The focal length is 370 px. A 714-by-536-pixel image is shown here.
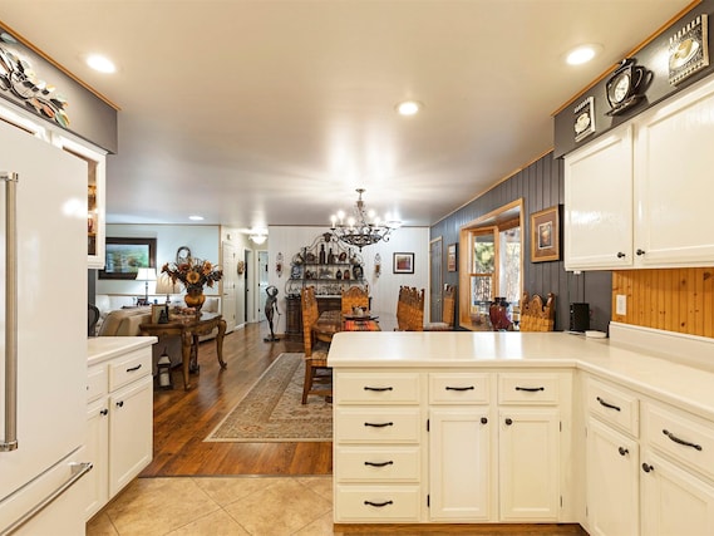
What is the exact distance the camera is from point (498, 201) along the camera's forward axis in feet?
13.6

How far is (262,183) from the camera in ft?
13.8

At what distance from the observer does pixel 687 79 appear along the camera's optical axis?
4.86ft

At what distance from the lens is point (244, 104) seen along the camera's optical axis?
2287 millimetres

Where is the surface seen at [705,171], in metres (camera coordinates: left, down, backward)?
(-1.35, -0.37, -1.42)

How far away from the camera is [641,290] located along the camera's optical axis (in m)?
2.09

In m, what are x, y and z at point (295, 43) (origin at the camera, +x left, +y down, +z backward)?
(0.28, -1.02, -1.67)

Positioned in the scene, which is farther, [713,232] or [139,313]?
[139,313]

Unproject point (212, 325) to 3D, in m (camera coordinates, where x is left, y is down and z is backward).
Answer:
(1.91, 0.76, -4.88)

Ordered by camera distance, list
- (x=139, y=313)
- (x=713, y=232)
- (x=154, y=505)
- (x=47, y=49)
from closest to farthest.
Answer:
(x=713, y=232) → (x=47, y=49) → (x=154, y=505) → (x=139, y=313)

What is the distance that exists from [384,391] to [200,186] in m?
3.60

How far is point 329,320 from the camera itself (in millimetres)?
4471

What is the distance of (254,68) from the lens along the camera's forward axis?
6.17 feet

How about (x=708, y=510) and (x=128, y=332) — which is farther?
(x=128, y=332)

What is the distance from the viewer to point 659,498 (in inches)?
53.0

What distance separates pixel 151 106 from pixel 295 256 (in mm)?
5477

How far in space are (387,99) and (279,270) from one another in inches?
232

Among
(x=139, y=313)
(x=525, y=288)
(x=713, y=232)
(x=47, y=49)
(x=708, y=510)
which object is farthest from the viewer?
(x=139, y=313)

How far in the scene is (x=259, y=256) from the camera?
1083 centimetres

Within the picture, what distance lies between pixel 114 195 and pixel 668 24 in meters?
5.62

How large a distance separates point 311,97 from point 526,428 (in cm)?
215

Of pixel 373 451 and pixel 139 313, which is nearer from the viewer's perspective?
pixel 373 451

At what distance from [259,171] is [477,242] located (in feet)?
10.7
